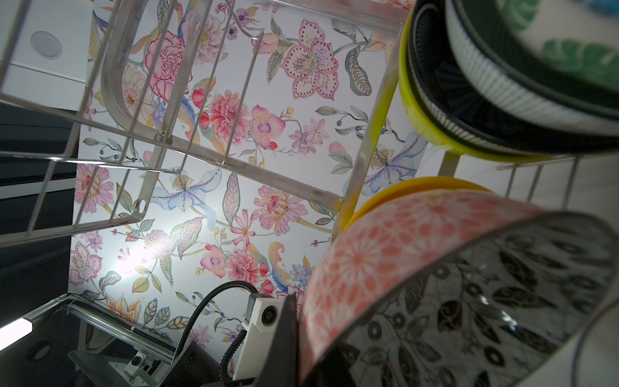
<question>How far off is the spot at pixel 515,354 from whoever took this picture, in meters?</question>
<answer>0.104 meters</answer>
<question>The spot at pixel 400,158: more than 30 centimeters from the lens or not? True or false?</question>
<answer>true</answer>
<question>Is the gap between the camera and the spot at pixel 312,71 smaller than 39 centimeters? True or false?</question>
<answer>false</answer>
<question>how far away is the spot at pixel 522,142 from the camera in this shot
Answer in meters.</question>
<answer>0.092 meters</answer>
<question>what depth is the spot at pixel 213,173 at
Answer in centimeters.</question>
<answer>62.0 centimeters</answer>
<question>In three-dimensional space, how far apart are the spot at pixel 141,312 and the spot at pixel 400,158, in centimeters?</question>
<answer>94.5 centimeters</answer>
